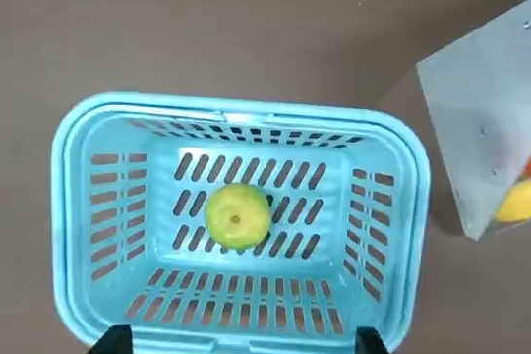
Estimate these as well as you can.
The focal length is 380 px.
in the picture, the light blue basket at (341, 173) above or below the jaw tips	above
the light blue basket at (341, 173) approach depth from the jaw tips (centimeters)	35.1
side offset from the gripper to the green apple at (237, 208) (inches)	left by 1.2
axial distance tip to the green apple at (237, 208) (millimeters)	288
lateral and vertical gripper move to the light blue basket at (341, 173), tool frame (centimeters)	right by 10.0; up by 5.3
